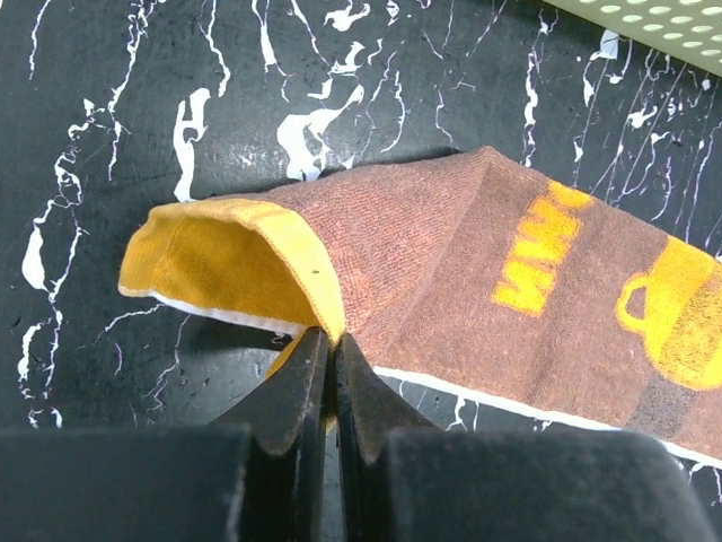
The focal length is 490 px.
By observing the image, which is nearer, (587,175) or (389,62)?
(389,62)

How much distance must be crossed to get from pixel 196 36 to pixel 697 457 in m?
0.424

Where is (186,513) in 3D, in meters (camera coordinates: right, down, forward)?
(-0.013, 0.018, 0.035)

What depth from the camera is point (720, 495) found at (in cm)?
39.4

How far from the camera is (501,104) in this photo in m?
0.266

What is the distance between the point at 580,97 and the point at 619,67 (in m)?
0.032

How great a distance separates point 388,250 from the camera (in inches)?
7.93

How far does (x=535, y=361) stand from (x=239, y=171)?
0.203m

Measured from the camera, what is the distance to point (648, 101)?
0.979ft

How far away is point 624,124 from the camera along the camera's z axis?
29.6cm

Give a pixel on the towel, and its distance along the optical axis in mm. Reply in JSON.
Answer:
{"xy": [500, 259], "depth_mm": 274}

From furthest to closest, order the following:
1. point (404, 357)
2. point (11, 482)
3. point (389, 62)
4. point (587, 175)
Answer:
point (587, 175)
point (404, 357)
point (389, 62)
point (11, 482)

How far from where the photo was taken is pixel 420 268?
22.1cm

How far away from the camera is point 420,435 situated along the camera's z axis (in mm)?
35

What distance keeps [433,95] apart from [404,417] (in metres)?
0.207

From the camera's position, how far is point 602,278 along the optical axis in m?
0.301

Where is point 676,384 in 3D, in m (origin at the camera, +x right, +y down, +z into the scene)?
(0.216, 0.078, 0.341)

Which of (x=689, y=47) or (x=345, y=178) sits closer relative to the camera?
(x=345, y=178)
